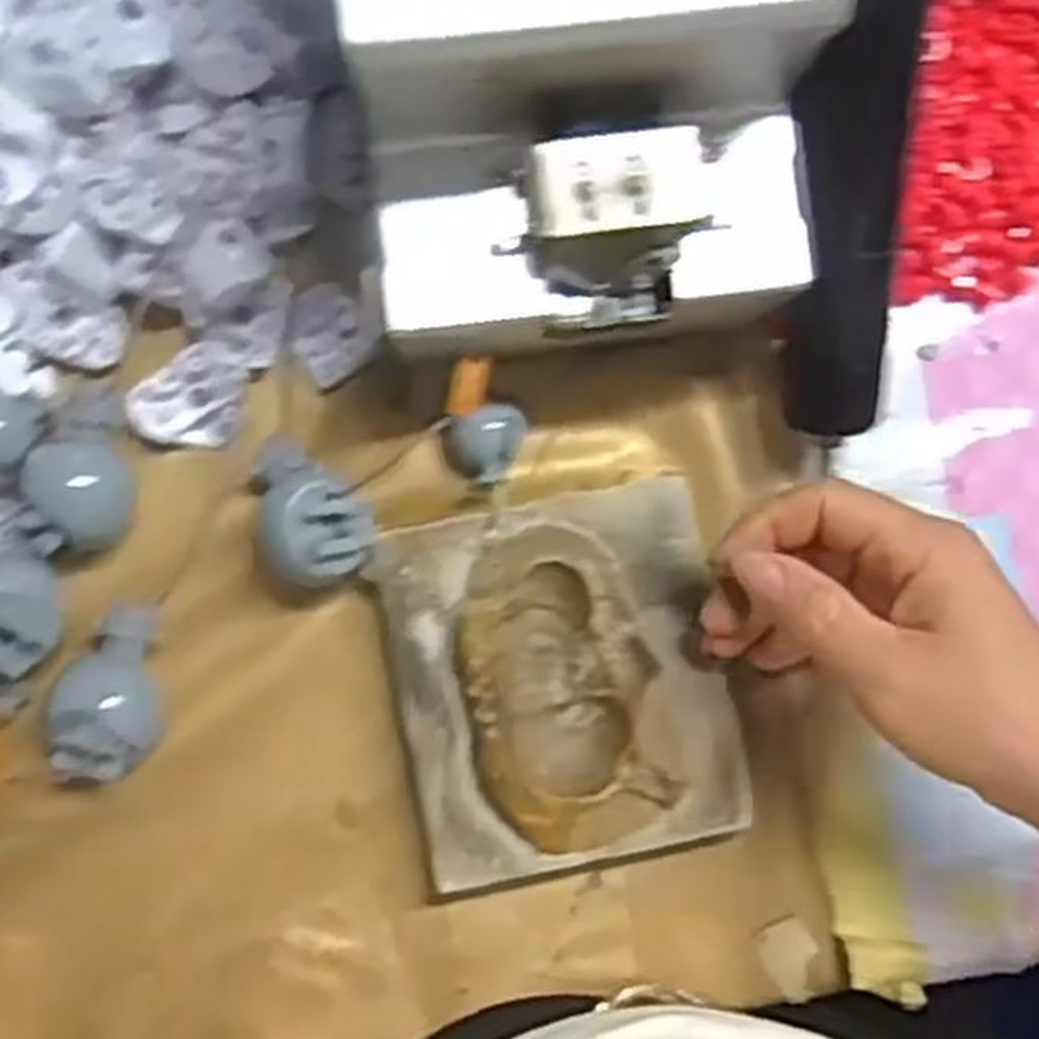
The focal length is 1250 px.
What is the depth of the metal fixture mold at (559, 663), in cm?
40.1
